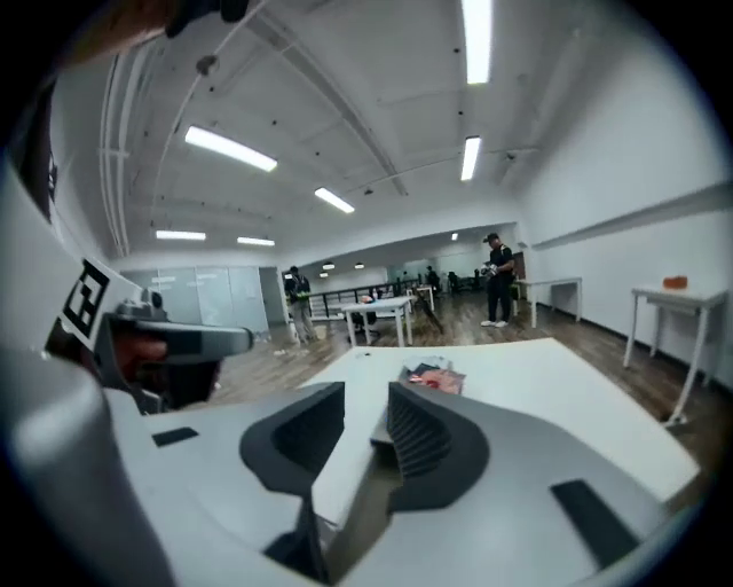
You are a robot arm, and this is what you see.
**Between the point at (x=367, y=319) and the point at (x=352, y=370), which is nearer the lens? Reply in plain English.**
The point at (x=352, y=370), I think.

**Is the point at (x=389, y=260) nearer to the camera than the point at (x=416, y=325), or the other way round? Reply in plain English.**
The point at (x=416, y=325) is closer to the camera.

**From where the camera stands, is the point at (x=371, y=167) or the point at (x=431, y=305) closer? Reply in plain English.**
That's the point at (x=371, y=167).

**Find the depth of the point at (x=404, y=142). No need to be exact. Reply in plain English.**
Roughly 8 feet from the viewpoint.

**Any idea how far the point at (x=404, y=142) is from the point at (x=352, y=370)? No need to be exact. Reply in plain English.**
My estimate is 12 feet.

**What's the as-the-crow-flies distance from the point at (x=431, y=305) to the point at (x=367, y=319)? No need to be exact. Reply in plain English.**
approx 10 feet

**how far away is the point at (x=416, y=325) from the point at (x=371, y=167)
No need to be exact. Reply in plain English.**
Best guess: 12 feet.

